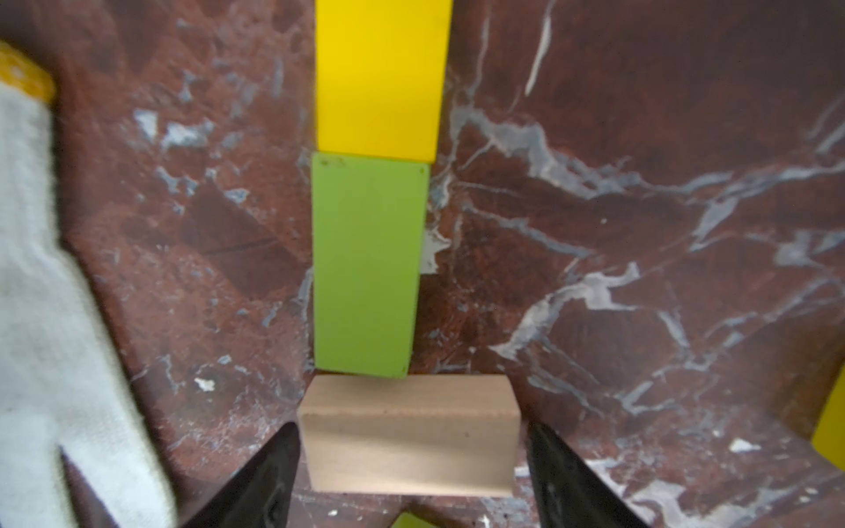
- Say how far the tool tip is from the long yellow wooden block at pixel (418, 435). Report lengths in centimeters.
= 1.7
